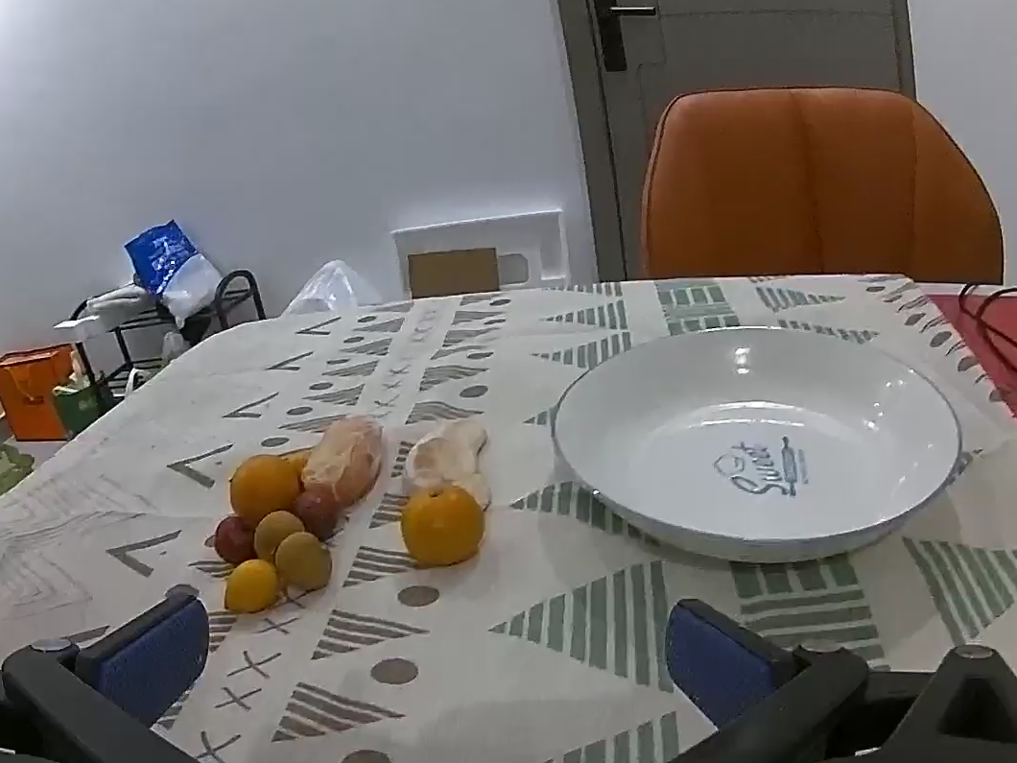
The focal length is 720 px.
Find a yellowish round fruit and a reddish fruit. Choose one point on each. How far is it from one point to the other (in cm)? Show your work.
Yellowish round fruit: pixel (441, 522), depth ≈ 31.9 cm
Reddish fruit: pixel (233, 535), depth ≈ 35.2 cm
Offset in the image plane ≈ 10.6 cm
Depth offset = 35.2 - 31.9 = 3.3 cm
Distance = √(offset in the image plane² + depth offset²) = √(10.6² + 3.3²) = 11.1 cm
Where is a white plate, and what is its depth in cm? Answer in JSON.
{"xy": [756, 443], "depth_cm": 35.4}
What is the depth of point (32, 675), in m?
0.07
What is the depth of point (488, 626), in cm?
28.6
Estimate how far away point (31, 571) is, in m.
0.38
